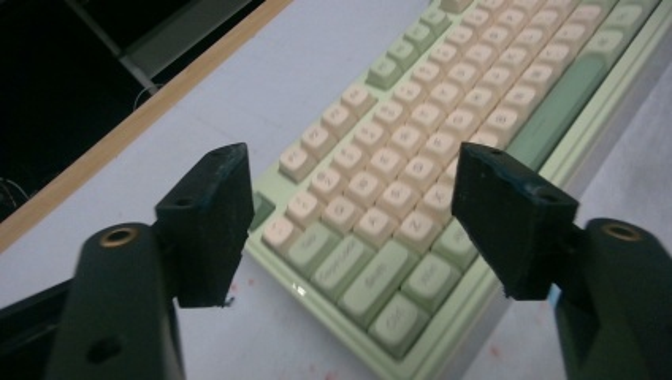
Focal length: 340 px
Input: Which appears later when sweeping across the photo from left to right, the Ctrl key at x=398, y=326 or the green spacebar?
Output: the green spacebar
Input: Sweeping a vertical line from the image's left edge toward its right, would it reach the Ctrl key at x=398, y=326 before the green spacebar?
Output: yes
